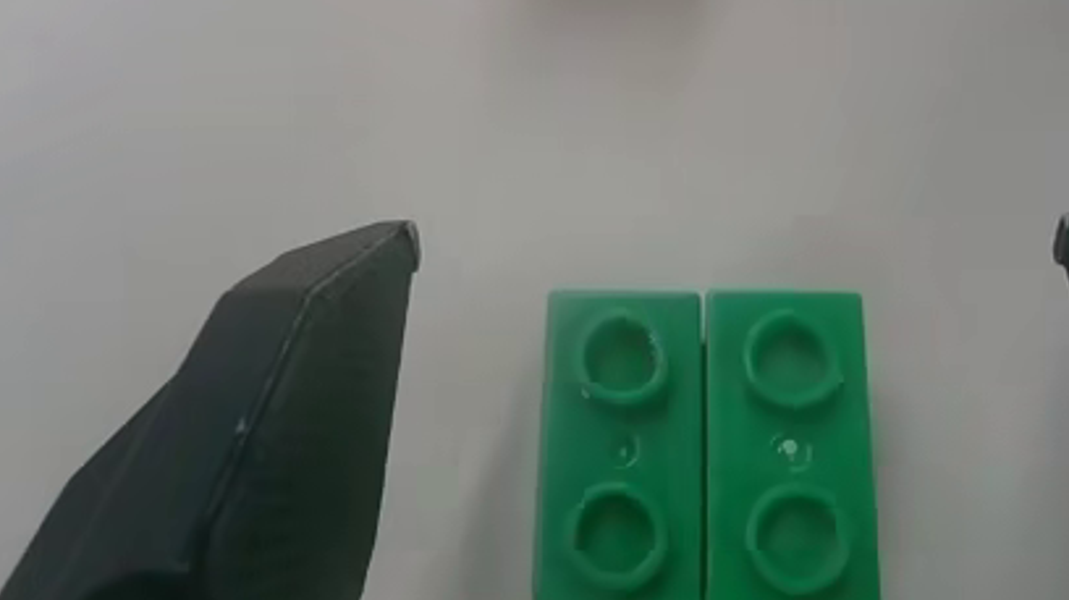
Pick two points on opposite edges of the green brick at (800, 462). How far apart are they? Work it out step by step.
Physical size ≈ 1.6 cm
Edge pixels: (708, 462), (871, 462)
Apparent size = 871 − 708 = 163 px
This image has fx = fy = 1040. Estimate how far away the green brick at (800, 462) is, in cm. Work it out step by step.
Depth = focal length × physical size / apparent size = 1040 × 1.6 / 163 = 10.2 cm
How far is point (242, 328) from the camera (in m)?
0.07
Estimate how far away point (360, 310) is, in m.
0.09
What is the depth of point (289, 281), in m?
0.08
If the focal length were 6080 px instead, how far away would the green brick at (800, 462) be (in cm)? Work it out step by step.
Depth = focal length × physical size / apparent size = 6080 × 1.6 / 163 = 59.7 cm
